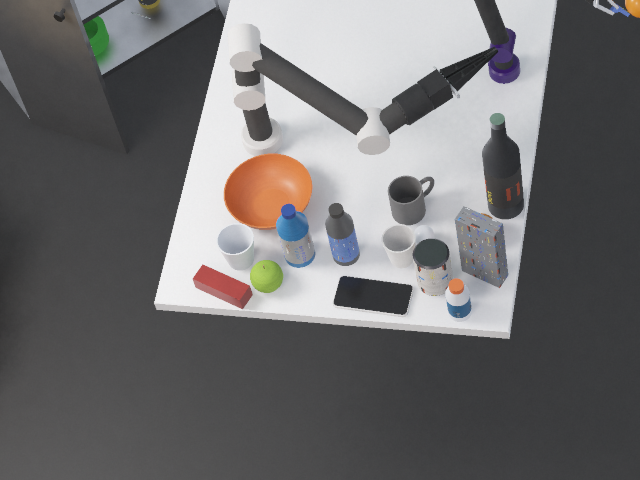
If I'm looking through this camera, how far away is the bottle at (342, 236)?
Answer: roughly 13.2 feet
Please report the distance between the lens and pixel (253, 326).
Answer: roughly 15.7 feet
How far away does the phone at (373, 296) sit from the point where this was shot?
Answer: roughly 13.3 feet
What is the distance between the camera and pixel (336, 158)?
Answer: roughly 14.0 feet
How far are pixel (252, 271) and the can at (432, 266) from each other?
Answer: roughly 1.3 feet
